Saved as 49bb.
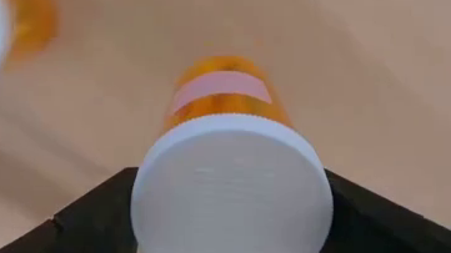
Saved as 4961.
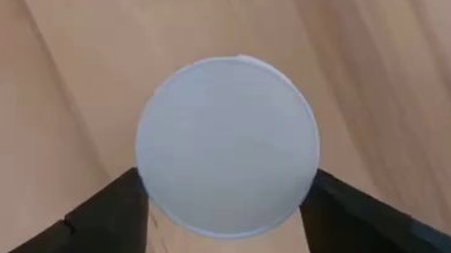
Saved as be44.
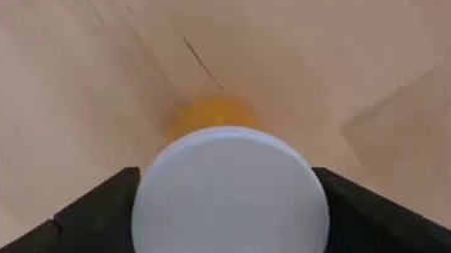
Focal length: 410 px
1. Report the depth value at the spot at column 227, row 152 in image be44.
0.086 m
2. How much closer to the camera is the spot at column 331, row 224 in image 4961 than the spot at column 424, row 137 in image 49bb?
0.124 m
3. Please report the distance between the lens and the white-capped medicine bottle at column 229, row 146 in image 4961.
0.099 m
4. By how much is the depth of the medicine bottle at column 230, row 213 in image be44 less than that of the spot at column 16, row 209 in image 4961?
0.104 m
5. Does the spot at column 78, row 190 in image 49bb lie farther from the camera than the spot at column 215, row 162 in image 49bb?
yes
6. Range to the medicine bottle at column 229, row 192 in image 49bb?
0.086 m
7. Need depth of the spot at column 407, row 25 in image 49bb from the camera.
0.193 m
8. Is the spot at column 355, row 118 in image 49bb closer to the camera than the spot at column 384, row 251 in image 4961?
no
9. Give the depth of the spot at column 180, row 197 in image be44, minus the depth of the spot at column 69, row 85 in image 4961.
-0.101 m
